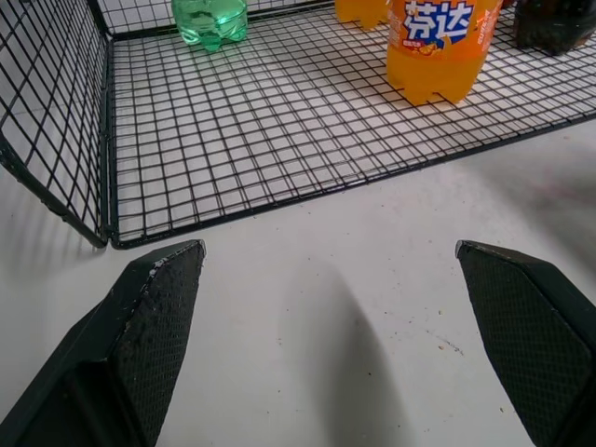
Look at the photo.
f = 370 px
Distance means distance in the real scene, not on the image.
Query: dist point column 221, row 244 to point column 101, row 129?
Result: 0.131 m
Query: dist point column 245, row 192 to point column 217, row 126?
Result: 0.068 m
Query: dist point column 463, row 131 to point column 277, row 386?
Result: 0.181 m
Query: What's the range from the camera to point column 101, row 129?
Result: 0.232 m
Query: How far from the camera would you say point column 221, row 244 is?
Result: 0.167 m
